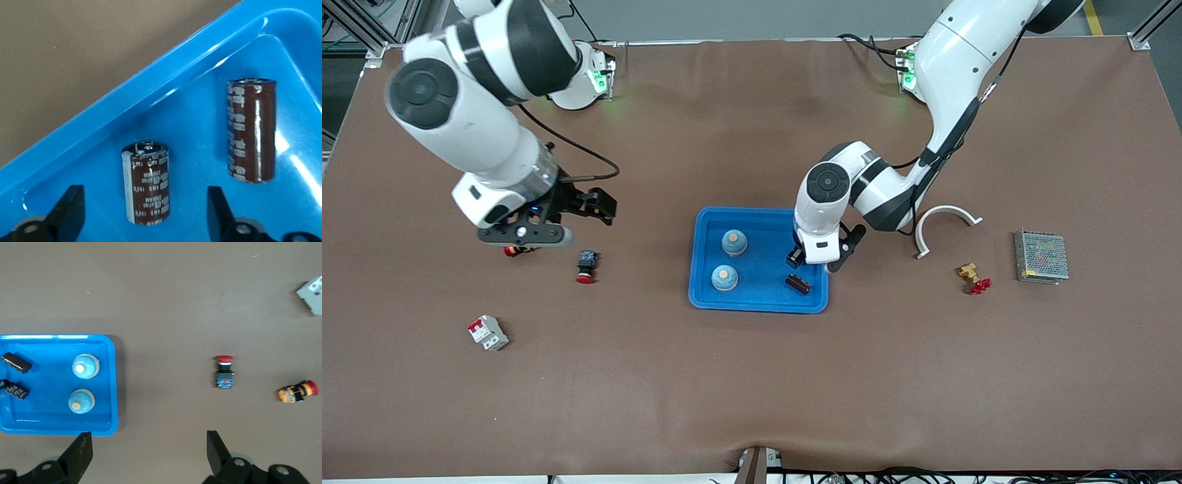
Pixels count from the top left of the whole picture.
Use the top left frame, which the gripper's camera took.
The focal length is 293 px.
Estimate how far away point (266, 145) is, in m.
0.173
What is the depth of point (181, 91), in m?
0.196
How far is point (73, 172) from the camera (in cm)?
20.7
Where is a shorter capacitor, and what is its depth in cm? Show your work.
Location: (147, 182)
Opposite edges: (145, 142), (147, 225)
Size in pixels = sqrt((147 - 145)^2 + (225 - 142)^2) = 83 px
True size ≈ 5.1 cm
Distance = focal length * true size / size in pixels = 293 * 5.1 / 83 = 18.0 cm
